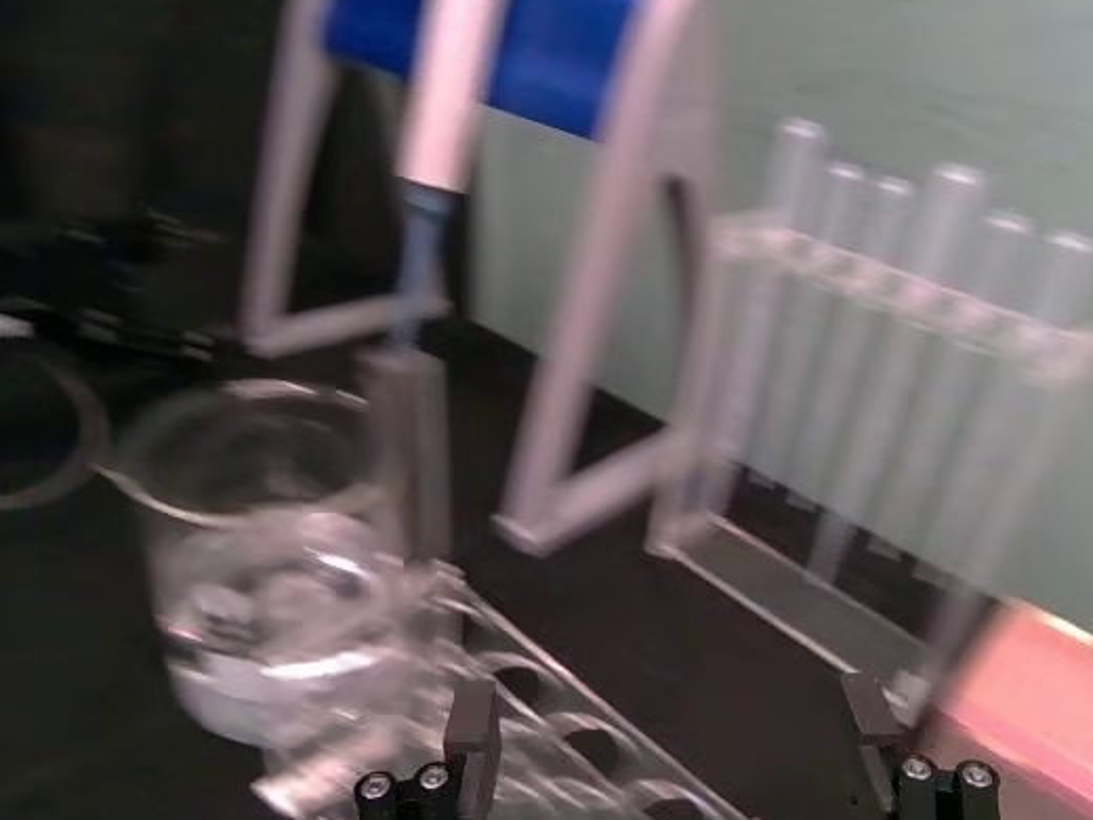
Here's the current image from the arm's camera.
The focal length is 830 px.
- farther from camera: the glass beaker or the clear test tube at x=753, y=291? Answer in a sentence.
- It's the clear test tube.
